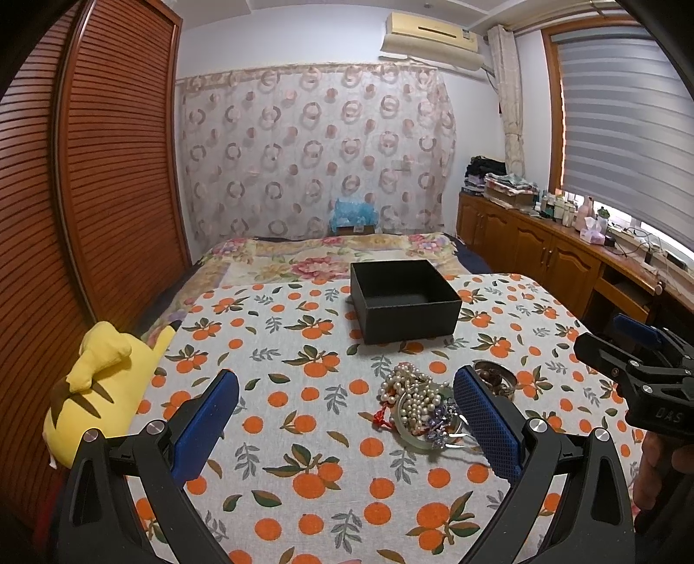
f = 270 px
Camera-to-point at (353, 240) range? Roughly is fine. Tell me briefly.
The point at (353, 240) sits about 1501 millimeters away.

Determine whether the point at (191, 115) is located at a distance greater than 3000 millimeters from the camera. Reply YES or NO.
NO.

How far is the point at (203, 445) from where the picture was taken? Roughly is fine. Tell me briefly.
About 70 millimeters from the camera.

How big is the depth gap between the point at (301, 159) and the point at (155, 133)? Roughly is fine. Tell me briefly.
It's 1121 millimeters farther away.

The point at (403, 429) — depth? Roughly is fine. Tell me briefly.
Close to 221 millimeters.

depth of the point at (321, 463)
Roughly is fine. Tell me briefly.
About 199 millimeters from the camera.

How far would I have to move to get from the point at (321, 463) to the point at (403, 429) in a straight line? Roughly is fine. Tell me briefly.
Roughly 81 millimeters.

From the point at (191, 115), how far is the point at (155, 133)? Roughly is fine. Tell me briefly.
Best guess: 1152 millimeters.

